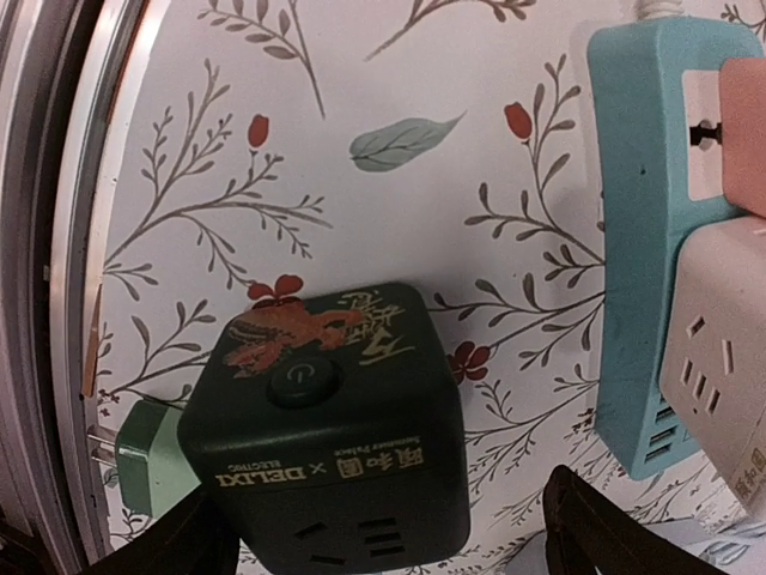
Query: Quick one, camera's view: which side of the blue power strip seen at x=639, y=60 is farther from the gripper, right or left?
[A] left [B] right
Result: B
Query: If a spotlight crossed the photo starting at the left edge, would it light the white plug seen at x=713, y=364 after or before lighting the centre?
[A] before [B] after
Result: B
